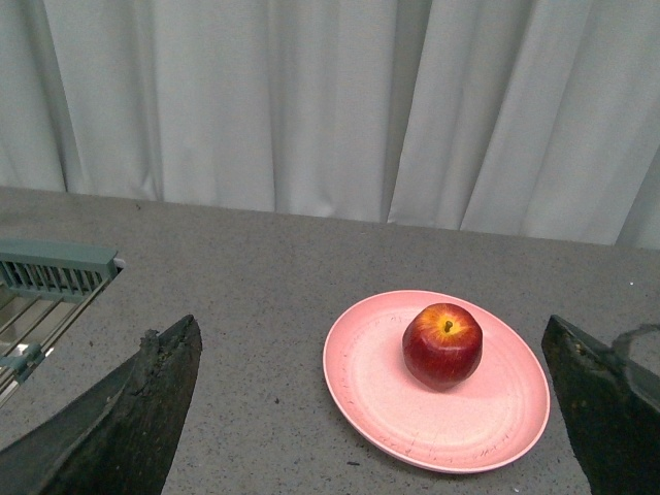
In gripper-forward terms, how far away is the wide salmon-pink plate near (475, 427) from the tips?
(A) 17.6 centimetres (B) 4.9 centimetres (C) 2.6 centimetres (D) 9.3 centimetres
A
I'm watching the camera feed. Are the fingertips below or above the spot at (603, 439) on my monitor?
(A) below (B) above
B
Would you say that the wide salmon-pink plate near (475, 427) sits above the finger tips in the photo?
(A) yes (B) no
B
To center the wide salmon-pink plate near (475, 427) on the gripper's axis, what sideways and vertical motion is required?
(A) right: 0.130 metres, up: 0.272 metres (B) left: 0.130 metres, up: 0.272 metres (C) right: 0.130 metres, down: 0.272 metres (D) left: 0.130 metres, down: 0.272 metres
C
